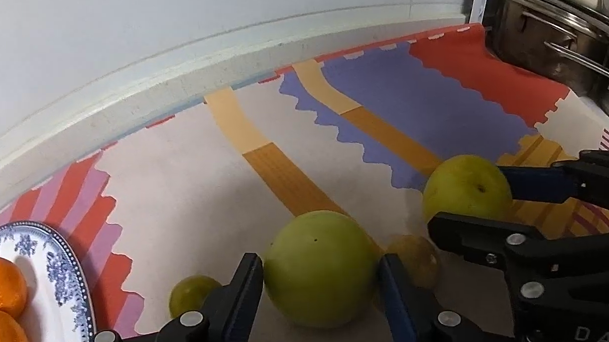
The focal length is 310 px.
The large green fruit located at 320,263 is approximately 42 mm in width.
